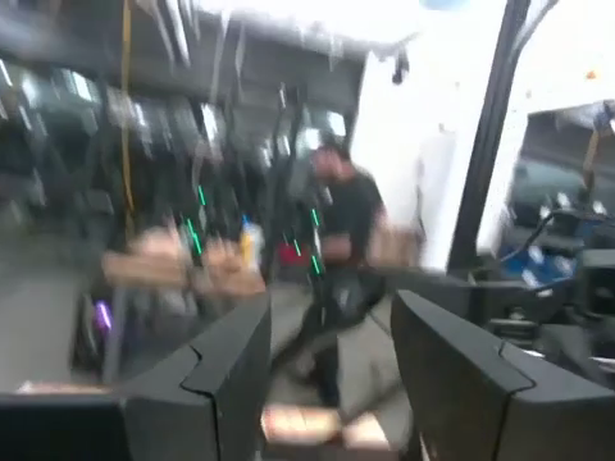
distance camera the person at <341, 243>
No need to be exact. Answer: It's 230 centimeters away.
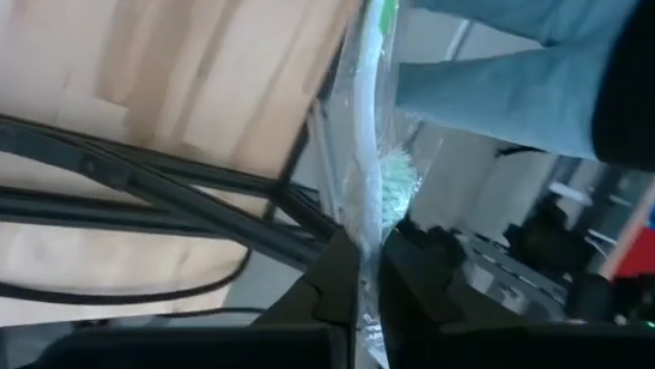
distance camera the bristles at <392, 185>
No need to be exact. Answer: It's 10 centimeters away.
